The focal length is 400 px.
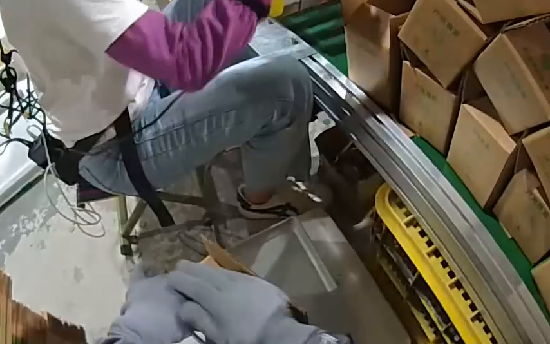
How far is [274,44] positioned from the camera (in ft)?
2.519

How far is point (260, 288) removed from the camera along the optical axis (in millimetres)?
406

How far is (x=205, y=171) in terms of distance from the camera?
42.01 inches

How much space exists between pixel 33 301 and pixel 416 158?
39.90 inches

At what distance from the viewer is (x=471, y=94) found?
18.54 inches

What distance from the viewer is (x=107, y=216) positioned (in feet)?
3.371

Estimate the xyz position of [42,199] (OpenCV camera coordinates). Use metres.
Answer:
(-0.738, 0.066, 1.116)

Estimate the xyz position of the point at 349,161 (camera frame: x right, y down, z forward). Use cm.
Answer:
(18.1, -2.9, 95.4)

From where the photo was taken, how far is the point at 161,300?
390 millimetres

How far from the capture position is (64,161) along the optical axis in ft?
2.366

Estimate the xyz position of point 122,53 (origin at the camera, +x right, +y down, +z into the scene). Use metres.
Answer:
(-0.196, -0.167, 0.490)

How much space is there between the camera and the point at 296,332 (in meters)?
0.377

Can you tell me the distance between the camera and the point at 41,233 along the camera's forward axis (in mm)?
1035
